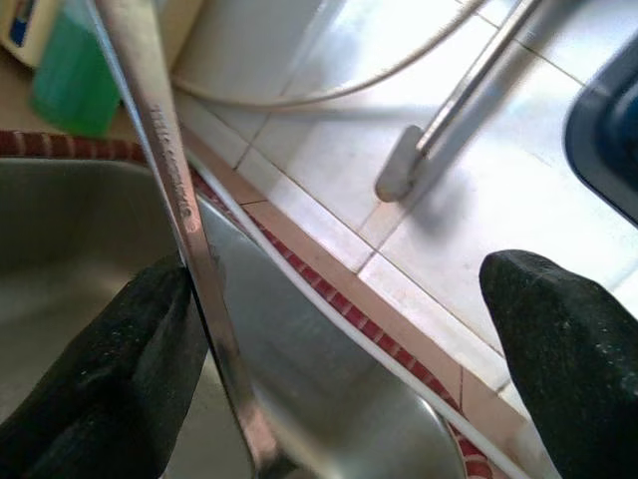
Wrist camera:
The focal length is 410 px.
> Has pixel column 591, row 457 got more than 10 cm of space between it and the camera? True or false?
false
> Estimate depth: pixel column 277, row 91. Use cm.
43.3
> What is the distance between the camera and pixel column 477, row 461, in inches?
11.6
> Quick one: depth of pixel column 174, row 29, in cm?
40.3
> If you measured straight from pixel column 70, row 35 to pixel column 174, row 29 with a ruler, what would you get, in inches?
5.6
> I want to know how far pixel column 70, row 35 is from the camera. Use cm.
28.2
